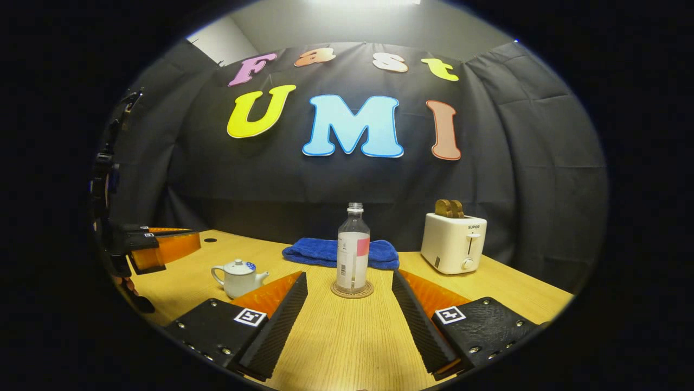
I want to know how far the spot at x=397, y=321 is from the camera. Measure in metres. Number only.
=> 0.187
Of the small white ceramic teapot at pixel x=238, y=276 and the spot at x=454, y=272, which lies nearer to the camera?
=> small white ceramic teapot at pixel x=238, y=276
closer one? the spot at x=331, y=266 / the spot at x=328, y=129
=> spot at x=331, y=266
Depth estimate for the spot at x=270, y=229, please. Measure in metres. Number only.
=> 0.569
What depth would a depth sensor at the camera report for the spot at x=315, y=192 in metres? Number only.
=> 0.551
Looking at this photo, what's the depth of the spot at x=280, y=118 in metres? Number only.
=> 0.560
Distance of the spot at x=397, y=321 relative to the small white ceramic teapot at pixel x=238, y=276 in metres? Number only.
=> 0.248
